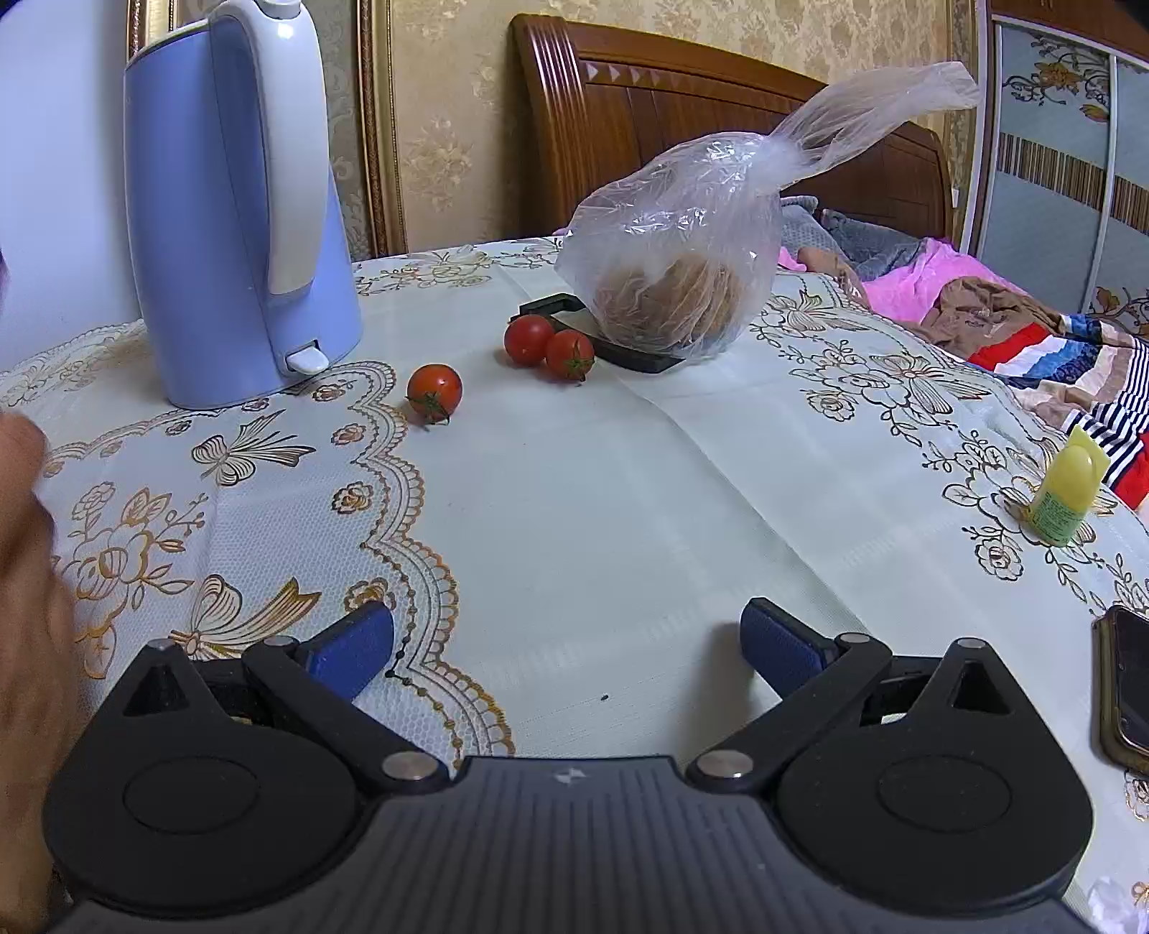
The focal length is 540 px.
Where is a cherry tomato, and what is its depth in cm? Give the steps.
Location: (432, 387)
Endpoints: (420, 414), (449, 366)
Apparent span = √((449 - 420)² + (414 - 366)²) = 56 px
True span ≈ 2.6 cm
Depth = focal length × true span / apparent span = 540 × 2.6 / 56 = 25.1 cm
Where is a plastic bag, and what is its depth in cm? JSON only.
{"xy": [668, 254], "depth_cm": 23.0}
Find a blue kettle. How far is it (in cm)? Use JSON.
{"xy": [245, 287], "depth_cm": 23.5}
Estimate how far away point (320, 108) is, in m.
0.174
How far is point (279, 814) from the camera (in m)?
0.043
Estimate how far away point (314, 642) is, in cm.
9.7
